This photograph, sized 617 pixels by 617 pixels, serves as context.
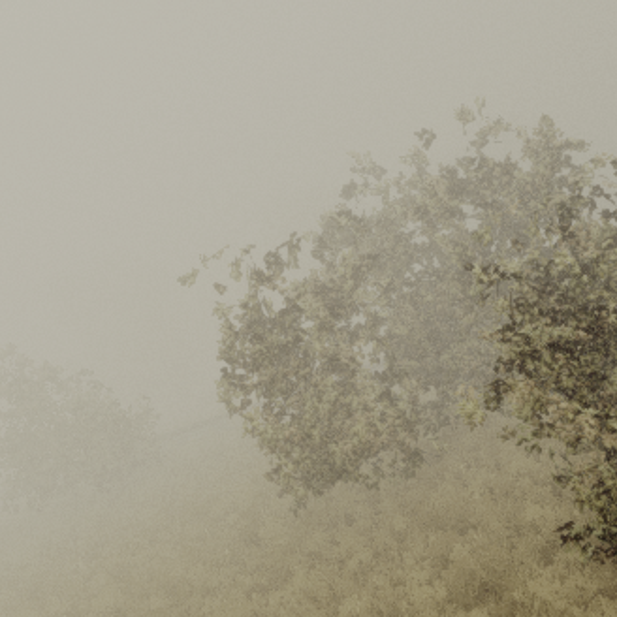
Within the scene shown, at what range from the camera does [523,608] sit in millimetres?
7743

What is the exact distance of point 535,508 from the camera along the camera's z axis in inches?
366

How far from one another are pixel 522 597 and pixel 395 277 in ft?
30.2

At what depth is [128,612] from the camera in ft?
39.3

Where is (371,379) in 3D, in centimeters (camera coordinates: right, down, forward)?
(136, 140, 1325)

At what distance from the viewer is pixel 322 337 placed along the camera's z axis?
11717mm

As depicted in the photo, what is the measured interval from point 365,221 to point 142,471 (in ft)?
63.2

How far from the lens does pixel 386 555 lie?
1093 centimetres

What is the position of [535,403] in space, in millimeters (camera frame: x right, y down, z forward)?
(2274, 900, 6195)

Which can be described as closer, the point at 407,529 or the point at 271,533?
the point at 407,529

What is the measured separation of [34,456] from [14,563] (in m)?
6.01

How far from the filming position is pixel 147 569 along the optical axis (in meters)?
14.8

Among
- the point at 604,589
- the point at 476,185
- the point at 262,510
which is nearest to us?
the point at 604,589

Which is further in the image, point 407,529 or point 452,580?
point 407,529

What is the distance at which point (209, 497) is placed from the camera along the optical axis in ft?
60.8

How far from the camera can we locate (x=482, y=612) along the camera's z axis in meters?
8.09

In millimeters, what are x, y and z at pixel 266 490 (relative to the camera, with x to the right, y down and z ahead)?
(-1118, 4732, 17343)

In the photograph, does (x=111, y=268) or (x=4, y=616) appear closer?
(x=4, y=616)

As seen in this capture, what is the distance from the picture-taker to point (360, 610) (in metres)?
8.86

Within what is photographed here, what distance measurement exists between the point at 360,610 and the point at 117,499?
729 inches

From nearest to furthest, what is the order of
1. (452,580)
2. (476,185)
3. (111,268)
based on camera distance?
1. (452,580)
2. (476,185)
3. (111,268)
